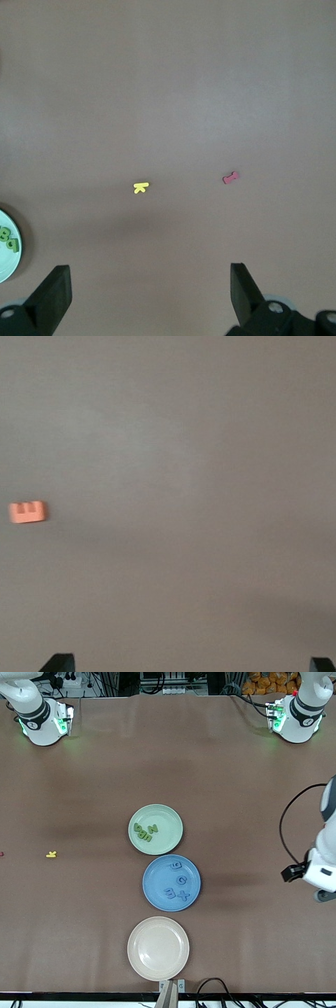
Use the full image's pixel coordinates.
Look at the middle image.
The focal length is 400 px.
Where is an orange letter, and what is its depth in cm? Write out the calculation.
Position in the image: (28, 511)
Endpoints: (10, 514), (48, 510)
Span in pixels = √((48 - 10)² + (514 - 510)²) = 38 px
Real span ≈ 3.7 cm
Distance = focal length · real span / span in pixels = 400 · 3.7 / 38 = 38.9 cm
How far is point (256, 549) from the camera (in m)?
0.386
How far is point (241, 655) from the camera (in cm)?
39.6
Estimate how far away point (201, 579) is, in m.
0.393
